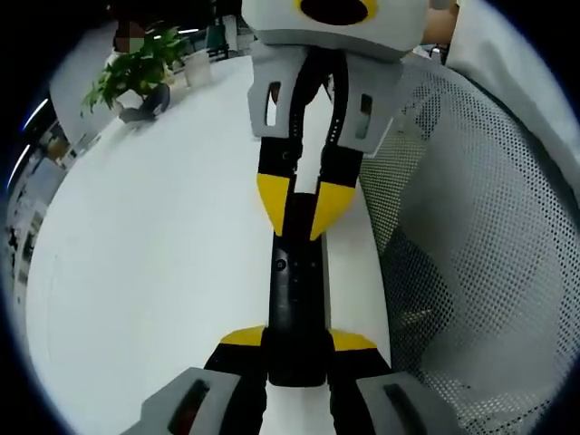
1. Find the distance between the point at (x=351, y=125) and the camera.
About 10.0 cm from the camera.
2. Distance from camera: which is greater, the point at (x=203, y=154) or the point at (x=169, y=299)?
That's the point at (x=203, y=154).
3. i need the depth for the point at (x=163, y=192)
Estimated at 20.1 cm.
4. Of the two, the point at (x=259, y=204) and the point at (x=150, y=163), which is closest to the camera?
Should be the point at (x=259, y=204).
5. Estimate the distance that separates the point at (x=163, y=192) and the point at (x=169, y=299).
~14.2 cm
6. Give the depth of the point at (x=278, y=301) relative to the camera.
Around 13.9 cm.
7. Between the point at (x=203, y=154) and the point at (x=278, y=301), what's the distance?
Close to 22.6 cm.
